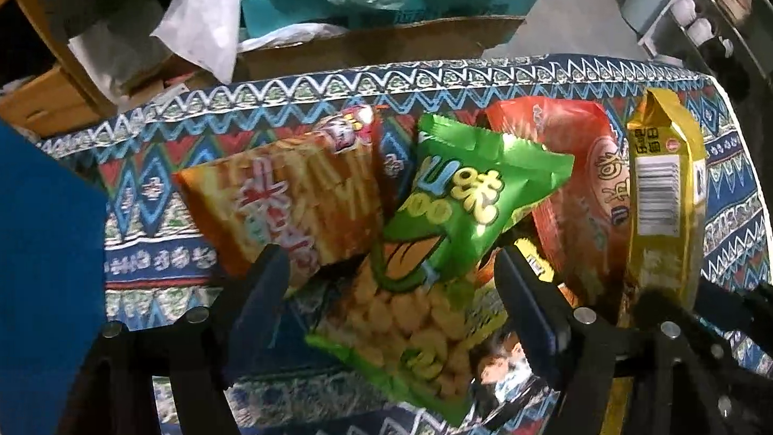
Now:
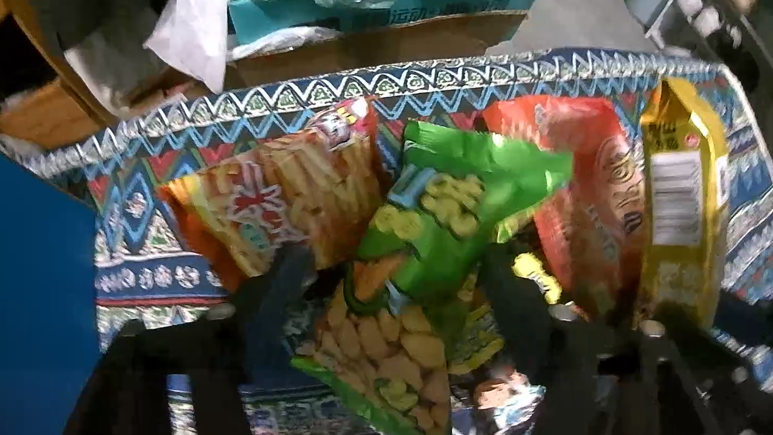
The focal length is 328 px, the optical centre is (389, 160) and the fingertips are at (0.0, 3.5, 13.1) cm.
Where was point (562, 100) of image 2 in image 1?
[558, 102]
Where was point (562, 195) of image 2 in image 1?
[557, 189]
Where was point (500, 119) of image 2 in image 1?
[502, 117]
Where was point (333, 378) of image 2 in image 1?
[349, 353]
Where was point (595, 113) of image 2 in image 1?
[588, 115]
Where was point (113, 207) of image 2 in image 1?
[125, 191]
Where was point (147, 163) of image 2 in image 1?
[164, 148]
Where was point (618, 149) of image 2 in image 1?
[608, 149]
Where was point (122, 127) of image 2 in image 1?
[137, 112]
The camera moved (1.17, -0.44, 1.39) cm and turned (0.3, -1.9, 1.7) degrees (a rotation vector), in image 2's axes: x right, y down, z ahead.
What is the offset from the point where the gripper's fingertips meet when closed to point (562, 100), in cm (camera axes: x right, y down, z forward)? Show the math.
Match in image 1: (558, 102)
Lens distortion: too large to triangulate
Depth by eye ≈ 16.3 cm
Right of the camera ≈ 9.7 cm
Down from the camera ≈ -3.4 cm
From the fingertips = (right, down, depth) − fingertips = (9.7, -3.4, 16.3) − (0.0, 3.5, 13.1) = (9.7, -6.9, 3.2) cm
If I closed now, would that point be between the fingertips? no
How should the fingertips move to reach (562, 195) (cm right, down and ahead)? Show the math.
Match in image 1: (557, 189)
Lens distortion: too large to triangulate
Depth by eye ≈ 14.9 cm
Right of the camera ≈ 8.7 cm
Down from the camera ≈ 1.8 cm
From the fingertips = (right, down, depth) − fingertips = (8.7, 1.8, 14.9) − (0.0, 3.5, 13.1) = (8.7, -1.7, 1.8) cm
If I closed now, would that point be between the fingertips? no
